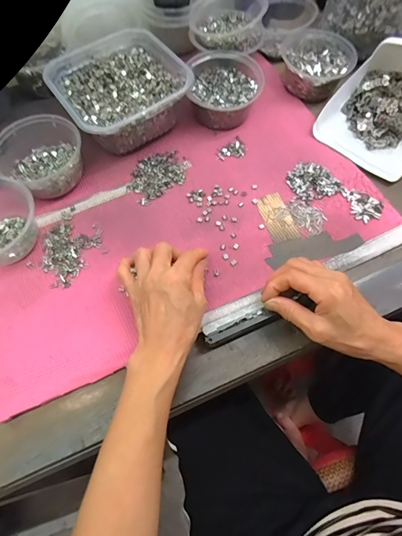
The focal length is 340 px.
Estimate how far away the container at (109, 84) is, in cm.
50.3
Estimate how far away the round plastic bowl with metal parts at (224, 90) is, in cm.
50.6
